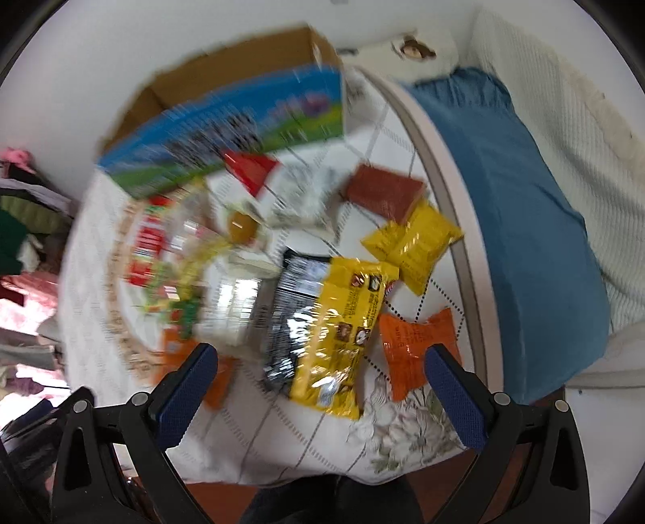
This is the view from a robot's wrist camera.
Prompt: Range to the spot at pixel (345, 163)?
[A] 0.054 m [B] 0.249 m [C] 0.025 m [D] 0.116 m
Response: [B] 0.249 m

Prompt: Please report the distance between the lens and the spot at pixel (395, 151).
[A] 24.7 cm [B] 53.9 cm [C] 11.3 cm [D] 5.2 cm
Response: [A] 24.7 cm

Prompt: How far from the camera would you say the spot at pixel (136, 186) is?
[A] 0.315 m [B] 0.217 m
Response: [B] 0.217 m

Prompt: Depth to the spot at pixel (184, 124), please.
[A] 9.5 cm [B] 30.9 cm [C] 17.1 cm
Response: [C] 17.1 cm

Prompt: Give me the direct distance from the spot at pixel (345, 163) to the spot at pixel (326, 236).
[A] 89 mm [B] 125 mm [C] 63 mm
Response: [A] 89 mm

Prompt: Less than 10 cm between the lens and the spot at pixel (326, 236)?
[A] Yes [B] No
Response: [B] No

